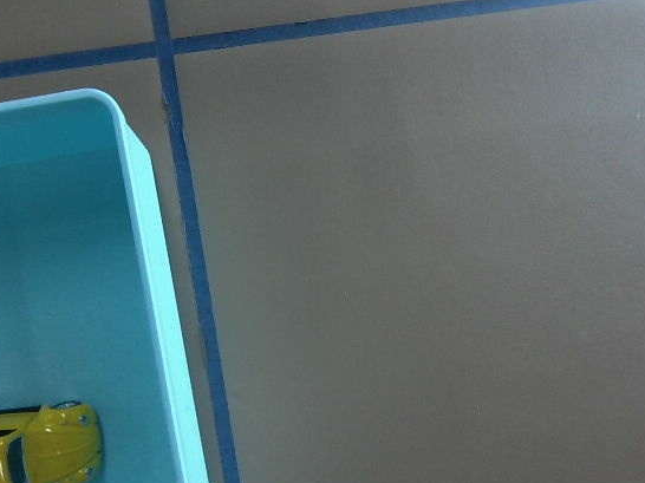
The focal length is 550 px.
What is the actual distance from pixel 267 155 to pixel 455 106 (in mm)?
130

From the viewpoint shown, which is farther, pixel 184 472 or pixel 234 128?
pixel 234 128

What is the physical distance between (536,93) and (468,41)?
0.192ft

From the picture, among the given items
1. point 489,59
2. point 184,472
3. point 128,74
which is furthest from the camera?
point 489,59

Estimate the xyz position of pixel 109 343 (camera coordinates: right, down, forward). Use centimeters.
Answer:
(-13.6, 6.5, 34.6)

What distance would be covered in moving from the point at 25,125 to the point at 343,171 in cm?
18.8

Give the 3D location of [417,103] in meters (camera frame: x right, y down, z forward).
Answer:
(0.063, -0.092, 0.364)

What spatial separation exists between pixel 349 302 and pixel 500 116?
16.2 centimetres

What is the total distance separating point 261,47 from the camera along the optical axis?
35.1cm

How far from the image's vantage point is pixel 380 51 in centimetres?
36.0

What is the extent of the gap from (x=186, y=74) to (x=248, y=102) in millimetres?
44

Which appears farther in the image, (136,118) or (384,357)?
(384,357)

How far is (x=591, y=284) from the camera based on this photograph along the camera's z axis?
38.2cm

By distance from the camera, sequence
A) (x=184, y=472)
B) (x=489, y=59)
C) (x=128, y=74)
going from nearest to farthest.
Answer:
1. (x=184, y=472)
2. (x=128, y=74)
3. (x=489, y=59)

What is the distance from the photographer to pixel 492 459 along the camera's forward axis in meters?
0.379

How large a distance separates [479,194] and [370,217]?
0.249 feet

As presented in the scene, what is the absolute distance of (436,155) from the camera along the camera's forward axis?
0.367 meters

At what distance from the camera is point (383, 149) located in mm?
363

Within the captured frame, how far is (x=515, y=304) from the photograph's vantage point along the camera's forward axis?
37.7 cm

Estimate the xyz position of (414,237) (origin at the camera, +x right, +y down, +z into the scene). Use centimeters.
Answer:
(6.1, -0.2, 36.8)

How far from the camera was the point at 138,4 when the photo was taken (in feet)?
1.122

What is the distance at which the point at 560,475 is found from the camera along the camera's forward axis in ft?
1.261

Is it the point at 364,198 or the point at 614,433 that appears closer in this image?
the point at 364,198
